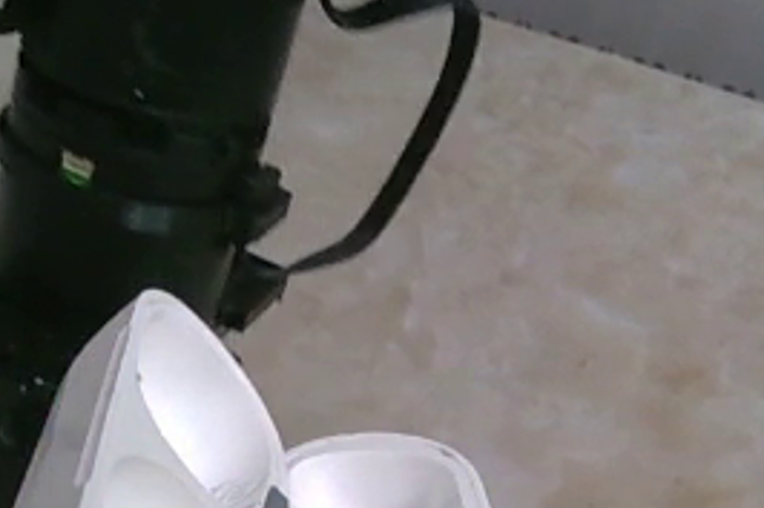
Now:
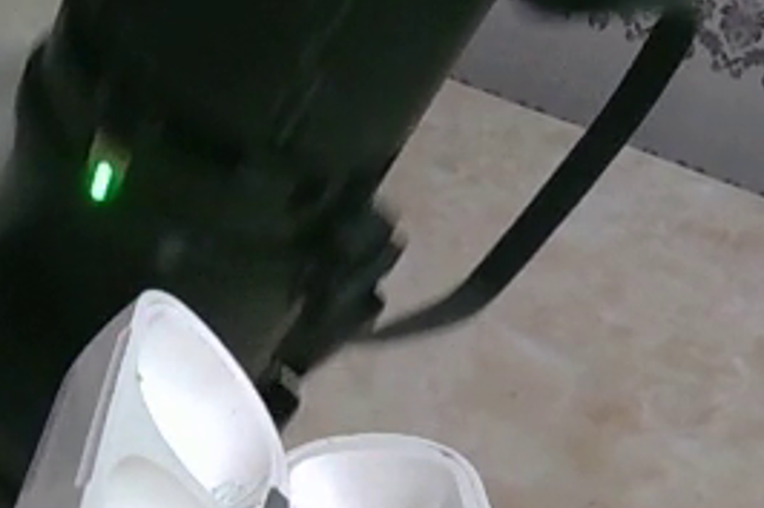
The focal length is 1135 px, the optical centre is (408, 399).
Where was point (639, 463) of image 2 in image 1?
[722, 431]
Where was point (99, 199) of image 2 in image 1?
moved
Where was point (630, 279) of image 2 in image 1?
[692, 224]
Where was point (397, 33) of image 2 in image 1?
moved
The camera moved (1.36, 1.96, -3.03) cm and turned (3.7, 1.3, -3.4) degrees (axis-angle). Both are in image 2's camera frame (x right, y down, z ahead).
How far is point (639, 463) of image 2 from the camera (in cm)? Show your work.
In image 1: (722, 431)
Lens distortion: small
With the camera's turn undone = (722, 431) rotated by (-3.7, -1.3, 3.4) degrees = (691, 522)
Shift in y = 522 - 463 = 59 px
Pixels from centre = 522 - 399 = 123 px
Depth = (focal length · move down - pixels from centre · move ahead) / shift = (1135 · 1.96 - 123 · (-3.03)) / 59 = (2224.6 - (-372.69)) / 59 = 2597.29 / 59 = 44.0 cm
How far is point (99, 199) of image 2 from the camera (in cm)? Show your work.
In image 1: it moved, so can't triangulate
Depth ≈ 16.8 cm
